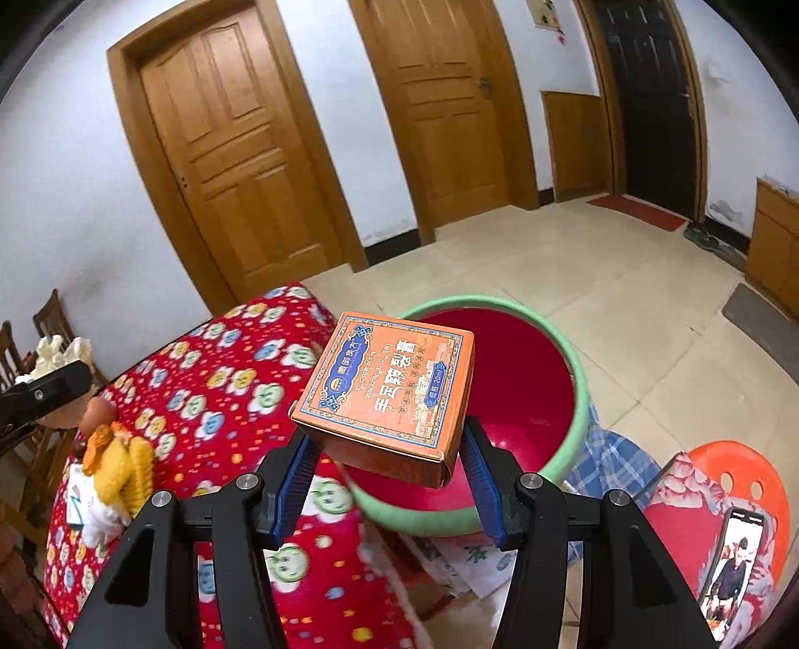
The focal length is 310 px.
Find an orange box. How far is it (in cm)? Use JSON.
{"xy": [384, 400], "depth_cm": 8.8}
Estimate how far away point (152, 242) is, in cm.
123.7
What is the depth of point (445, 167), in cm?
178.3
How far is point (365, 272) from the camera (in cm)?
175.3
